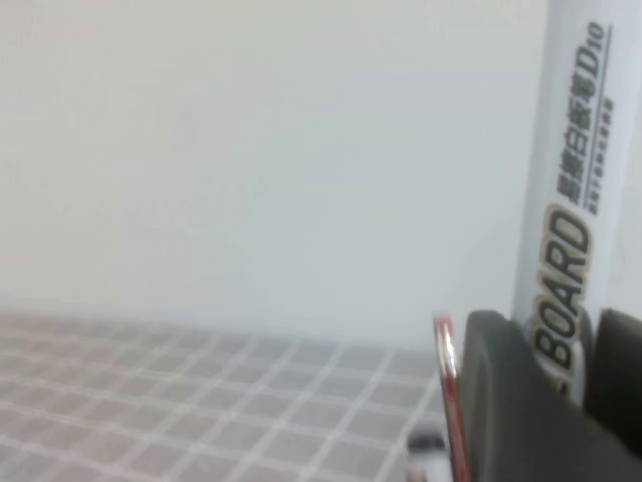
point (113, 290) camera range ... 0.680 m
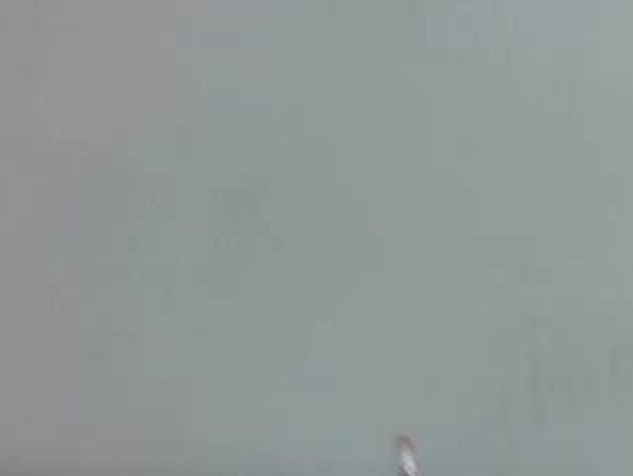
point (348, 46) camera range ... 0.759 m
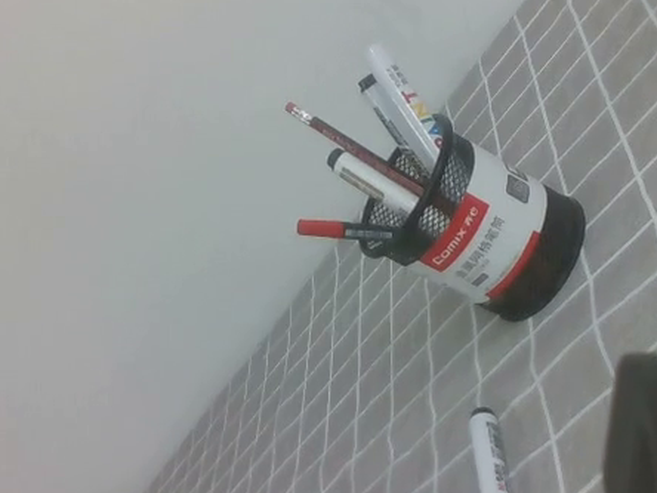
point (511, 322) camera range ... 0.536 m
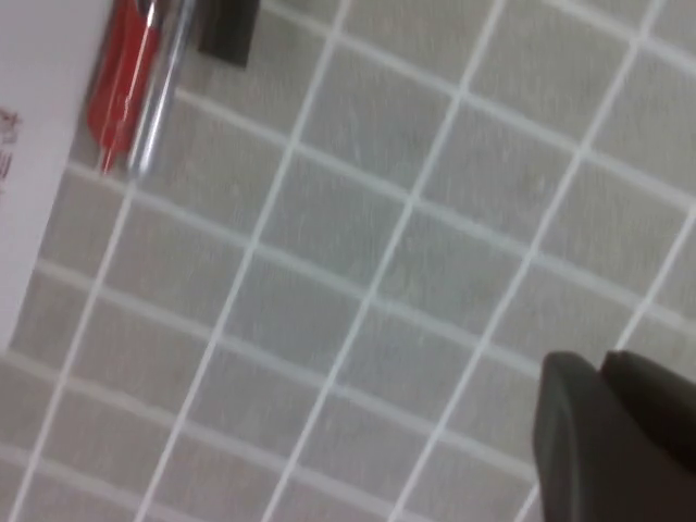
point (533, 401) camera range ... 0.266 m
